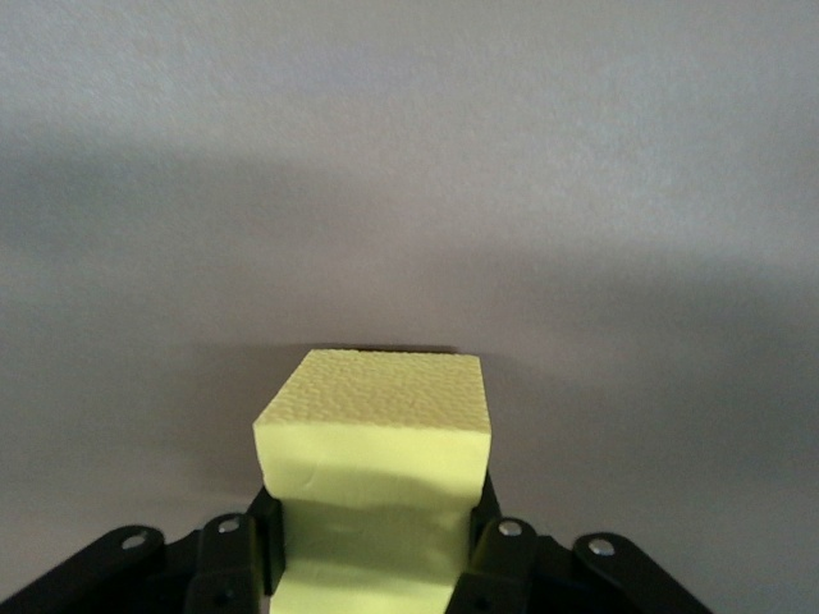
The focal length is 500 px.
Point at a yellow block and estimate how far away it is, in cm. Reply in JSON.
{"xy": [374, 438], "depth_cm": 12.2}
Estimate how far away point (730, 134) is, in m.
0.17
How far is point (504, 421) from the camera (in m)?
0.20
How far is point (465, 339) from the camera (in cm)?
18.7
